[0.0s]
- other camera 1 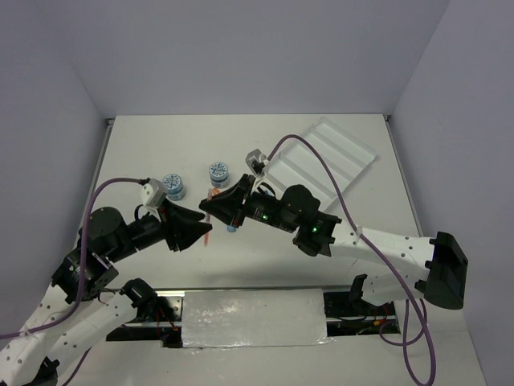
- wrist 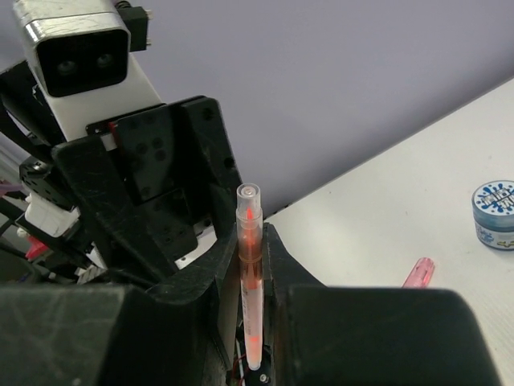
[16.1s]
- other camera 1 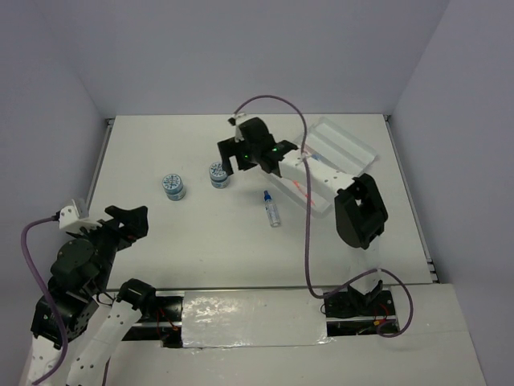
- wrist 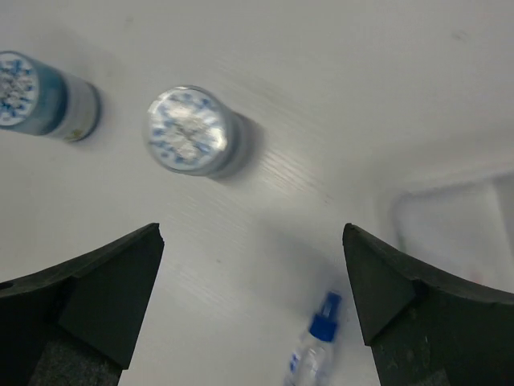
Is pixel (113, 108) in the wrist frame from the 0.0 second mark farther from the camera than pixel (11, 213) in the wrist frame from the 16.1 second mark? no
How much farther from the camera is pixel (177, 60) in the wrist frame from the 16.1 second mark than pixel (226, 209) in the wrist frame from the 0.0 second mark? 4.5 inches
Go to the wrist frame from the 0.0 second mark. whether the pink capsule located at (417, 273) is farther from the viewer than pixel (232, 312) yes
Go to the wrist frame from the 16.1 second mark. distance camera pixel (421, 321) approximately 2.9 inches
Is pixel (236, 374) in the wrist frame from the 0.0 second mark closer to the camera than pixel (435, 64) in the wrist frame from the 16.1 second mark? no
